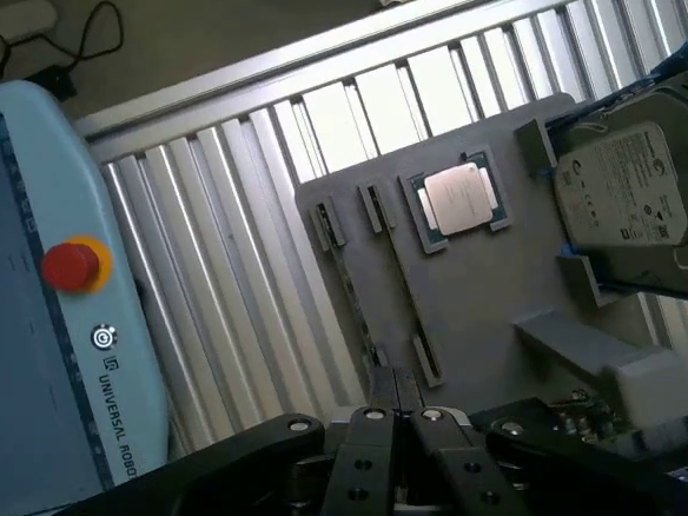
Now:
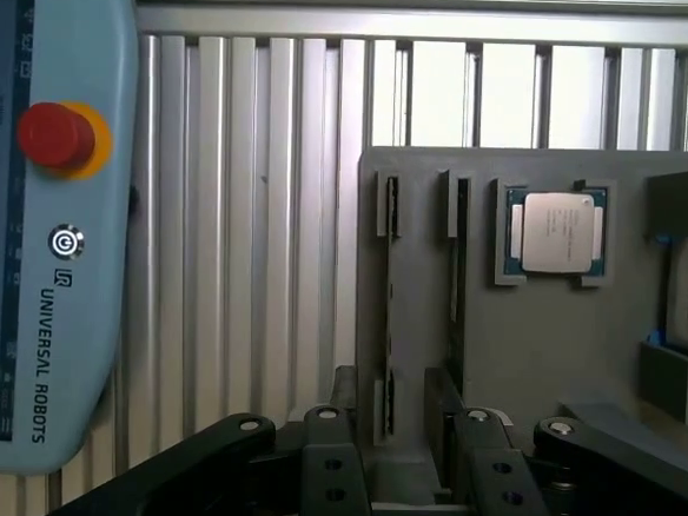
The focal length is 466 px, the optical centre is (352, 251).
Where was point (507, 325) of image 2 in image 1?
[450, 280]
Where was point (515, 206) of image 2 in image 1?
[419, 191]
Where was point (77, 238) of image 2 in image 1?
[110, 332]
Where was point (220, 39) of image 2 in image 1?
[160, 147]
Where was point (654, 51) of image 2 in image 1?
[485, 33]
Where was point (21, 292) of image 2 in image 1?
[85, 385]
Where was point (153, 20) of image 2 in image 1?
[107, 151]
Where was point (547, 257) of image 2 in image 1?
[458, 219]
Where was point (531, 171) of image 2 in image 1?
[425, 159]
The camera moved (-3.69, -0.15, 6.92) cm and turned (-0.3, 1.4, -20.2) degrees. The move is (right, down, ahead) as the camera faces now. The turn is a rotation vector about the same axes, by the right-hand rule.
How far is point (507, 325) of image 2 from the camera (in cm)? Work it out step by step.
Match in image 1: (450, 280)
Lens distortion: small
With the camera's turn undone = (450, 280) rotated by (0.3, -1.4, 20.2) degrees = (423, 307)
Shift in x = 423 - 507 = -84 px
Pixels from centre = 423 - 352 = 71 px
Depth = (focal length * move right - pixels from centre * move ahead) / shift = (466 * (-3.69) - 71 * 6.92) / (-84) = (-1719.54 - 491.32) / (-84) = -2210.86 / (-84) = 26.3 cm
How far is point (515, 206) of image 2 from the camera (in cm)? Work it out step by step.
Match in image 1: (419, 191)
Lens distortion: small
With the camera's turn undone = (419, 191) rotated by (0.3, -1.4, 20.2) degrees = (425, 214)
Shift in x = 425 - 515 = -90 px
Pixels from centre = 425 - 352 = 73 px
Depth = (focal length * move right - pixels from centre * move ahead) / shift = (466 * (-3.69) - 73 * 6.92) / (-90) = (-1719.54 - 505.16) / (-90) = -2224.7 / (-90) = 24.7 cm
